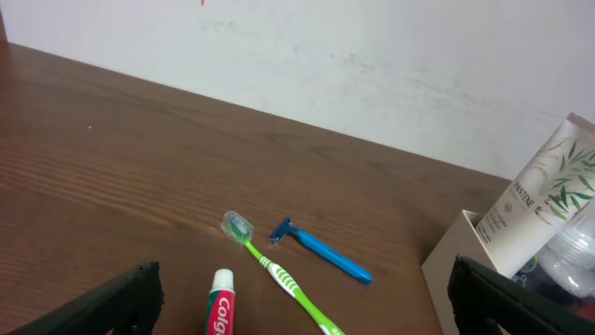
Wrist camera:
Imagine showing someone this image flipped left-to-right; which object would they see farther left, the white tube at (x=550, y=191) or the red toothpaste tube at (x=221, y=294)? The white tube.
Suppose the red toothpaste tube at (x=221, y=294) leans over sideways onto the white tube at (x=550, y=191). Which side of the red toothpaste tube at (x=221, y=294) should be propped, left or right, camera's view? Right.
